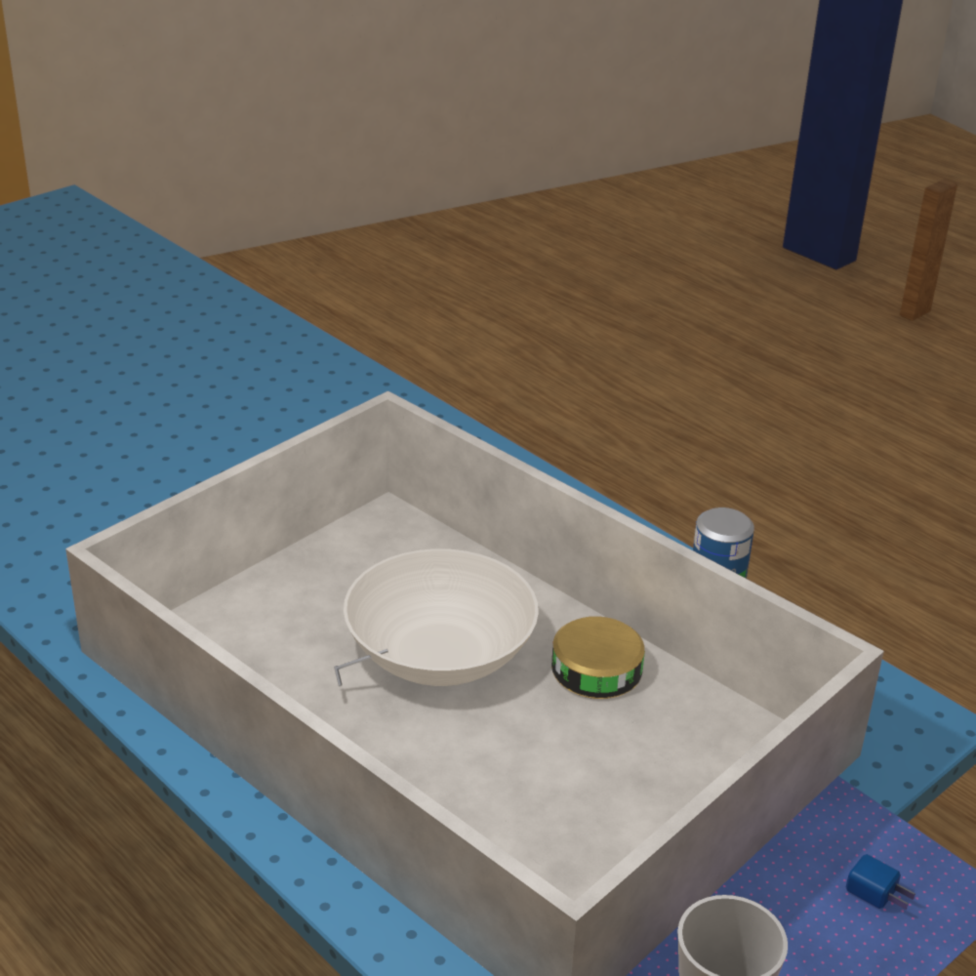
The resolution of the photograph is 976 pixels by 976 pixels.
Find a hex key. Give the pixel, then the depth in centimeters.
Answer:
[352, 663], 137.3 centimeters

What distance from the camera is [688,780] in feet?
4.325

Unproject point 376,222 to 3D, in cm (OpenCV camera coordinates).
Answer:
(-27.0, -64.4, 370.6)

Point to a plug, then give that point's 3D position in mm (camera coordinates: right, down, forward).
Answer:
(876, 882), at (305, 310, 1202)

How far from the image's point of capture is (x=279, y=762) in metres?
1.250

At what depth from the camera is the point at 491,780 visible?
1.311m

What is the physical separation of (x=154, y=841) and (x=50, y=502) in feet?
2.010

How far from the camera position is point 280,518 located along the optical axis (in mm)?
1555

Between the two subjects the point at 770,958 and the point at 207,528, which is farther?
the point at 207,528

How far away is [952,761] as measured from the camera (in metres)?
1.351

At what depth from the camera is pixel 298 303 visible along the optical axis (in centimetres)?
334.8

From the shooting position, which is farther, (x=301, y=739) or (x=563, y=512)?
(x=563, y=512)

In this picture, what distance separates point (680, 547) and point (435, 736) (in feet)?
0.924

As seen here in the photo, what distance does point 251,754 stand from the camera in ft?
4.199

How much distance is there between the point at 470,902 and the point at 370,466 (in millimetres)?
610

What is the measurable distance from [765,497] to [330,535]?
1349 mm

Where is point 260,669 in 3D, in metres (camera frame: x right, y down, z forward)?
(-0.212, 0.168, 1.422)

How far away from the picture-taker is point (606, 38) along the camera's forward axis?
3.764 m
